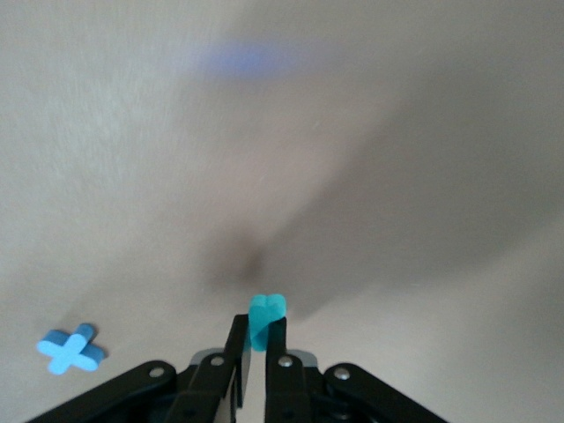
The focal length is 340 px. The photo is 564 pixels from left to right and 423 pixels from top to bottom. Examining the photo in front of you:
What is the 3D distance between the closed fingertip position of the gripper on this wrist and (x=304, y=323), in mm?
28

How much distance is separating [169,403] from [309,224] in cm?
9.0

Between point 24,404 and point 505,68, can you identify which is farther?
point 24,404

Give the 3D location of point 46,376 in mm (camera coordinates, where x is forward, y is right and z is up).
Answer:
(184, -129, -89)

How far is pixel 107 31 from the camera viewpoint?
12.6 centimetres

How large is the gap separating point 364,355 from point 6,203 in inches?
7.58

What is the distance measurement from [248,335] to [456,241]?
0.11 metres

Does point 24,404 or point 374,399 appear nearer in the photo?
point 374,399

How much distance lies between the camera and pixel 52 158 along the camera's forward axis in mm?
142

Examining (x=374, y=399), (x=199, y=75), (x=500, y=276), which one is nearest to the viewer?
(x=374, y=399)

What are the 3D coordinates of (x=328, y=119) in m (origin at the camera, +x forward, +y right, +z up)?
(0.143, 0.019, 0.039)

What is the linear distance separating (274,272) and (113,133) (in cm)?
9.5

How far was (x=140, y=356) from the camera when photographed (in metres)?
0.18

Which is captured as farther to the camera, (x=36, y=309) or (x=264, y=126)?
(x=36, y=309)

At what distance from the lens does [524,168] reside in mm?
157

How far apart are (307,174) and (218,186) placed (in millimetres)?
40

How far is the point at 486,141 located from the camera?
15.1cm

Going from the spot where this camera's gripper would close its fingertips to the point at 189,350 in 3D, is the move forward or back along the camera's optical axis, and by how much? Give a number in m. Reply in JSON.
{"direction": "forward", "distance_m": 0.019}

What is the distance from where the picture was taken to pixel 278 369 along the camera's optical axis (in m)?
0.11

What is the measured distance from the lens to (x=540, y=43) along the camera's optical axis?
137 mm

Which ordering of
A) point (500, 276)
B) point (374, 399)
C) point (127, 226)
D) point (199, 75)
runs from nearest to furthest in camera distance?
point (374, 399), point (199, 75), point (127, 226), point (500, 276)

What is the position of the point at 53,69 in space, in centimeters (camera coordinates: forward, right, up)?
(13.0, -8.9, 5.5)

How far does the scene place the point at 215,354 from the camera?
12.1 centimetres

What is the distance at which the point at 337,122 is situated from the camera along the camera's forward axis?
144 mm

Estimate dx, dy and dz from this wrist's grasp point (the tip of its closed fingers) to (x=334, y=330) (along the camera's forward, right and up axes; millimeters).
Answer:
(20, 38, -4)

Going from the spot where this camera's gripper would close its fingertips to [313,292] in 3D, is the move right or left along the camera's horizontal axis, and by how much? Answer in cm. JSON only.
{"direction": "right", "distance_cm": 2.6}

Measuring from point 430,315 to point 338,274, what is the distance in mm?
59
